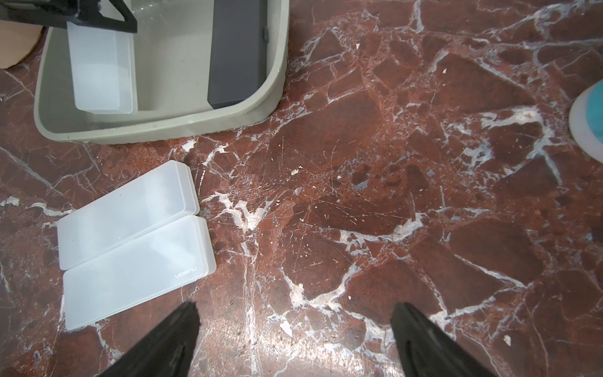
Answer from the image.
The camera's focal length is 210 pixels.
Question: distance left right from fingers to the black case seen at column 238, row 49? Report lengths in centimetres.
Answer: 7.4 cm left.

Question: Relative to my gripper, is the translucent white pencil case seen at column 101, row 74 on the left or the right?
Answer: Left.

Question: Along the tool's pointing axis, how far past the tip is the translucent white pencil case seen at column 101, row 74? Report lengths in centimetres.
Answer: 23.6 cm.

Question: Distance the end effector must still advance to draw level with the black case seen at column 238, row 49? Report lengths in centimetres.
Answer: 24.6 cm.

